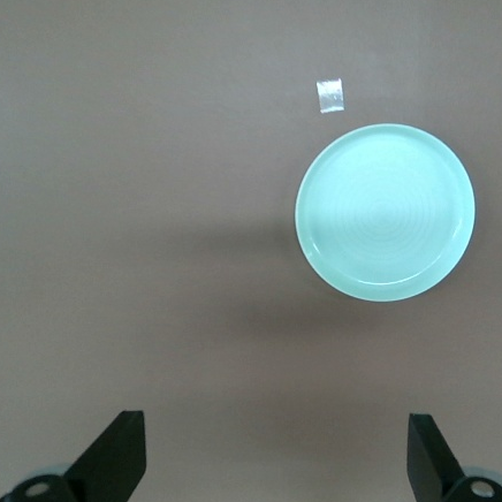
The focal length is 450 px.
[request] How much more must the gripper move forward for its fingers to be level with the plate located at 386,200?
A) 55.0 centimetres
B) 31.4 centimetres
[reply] B
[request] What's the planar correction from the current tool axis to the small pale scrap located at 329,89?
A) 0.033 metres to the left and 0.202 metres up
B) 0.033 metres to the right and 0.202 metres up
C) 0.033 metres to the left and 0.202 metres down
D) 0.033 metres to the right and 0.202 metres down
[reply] B
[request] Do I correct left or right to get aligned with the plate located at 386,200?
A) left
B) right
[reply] B
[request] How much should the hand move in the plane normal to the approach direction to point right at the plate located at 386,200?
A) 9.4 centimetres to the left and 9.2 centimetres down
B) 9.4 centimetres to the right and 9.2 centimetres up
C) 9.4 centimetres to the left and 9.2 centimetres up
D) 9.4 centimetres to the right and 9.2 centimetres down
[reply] B
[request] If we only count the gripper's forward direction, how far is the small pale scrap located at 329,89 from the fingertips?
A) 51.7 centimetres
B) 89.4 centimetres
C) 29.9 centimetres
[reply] C
